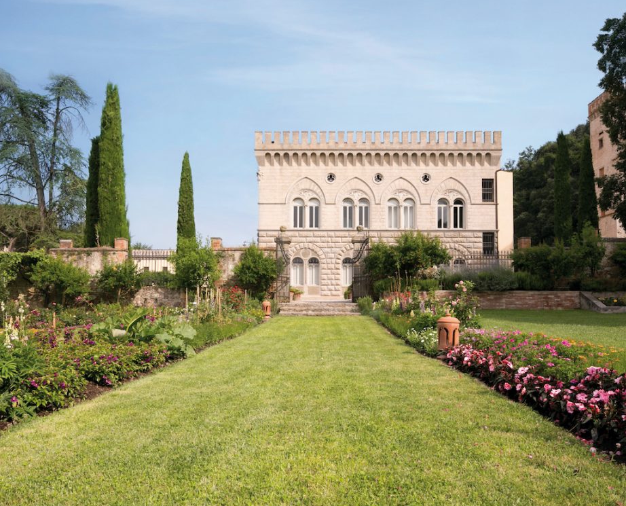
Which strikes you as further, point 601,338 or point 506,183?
point 506,183

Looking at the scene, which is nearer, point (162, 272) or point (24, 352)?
point (24, 352)

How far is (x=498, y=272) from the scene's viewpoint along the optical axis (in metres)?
18.8

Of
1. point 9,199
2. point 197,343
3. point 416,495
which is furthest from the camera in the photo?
point 9,199

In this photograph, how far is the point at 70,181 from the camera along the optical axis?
28.5 meters

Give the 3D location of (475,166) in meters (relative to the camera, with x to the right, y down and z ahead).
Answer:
(8.82, -4.68, 28.52)

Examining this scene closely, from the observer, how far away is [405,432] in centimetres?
420

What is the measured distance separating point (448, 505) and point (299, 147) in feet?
87.3

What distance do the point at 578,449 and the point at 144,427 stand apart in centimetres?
341

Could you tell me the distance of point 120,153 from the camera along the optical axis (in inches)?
920

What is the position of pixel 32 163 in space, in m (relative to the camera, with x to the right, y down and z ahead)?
(-14.56, -4.66, 27.76)

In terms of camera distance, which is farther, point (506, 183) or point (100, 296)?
point (506, 183)

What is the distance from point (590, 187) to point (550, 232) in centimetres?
832

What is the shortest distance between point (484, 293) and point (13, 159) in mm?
23898

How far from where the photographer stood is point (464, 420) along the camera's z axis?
15.0 feet

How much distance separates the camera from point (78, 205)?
94.1 feet

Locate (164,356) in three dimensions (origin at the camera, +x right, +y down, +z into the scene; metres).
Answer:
(-2.20, 1.53, 7.98)

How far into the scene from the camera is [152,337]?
8.35 meters

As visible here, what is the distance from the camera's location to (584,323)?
504 inches

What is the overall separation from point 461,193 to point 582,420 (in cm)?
2554

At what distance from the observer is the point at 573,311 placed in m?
16.8

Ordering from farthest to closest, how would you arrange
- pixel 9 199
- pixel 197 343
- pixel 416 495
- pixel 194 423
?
pixel 9 199 → pixel 197 343 → pixel 194 423 → pixel 416 495

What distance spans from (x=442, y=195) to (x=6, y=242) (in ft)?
79.6
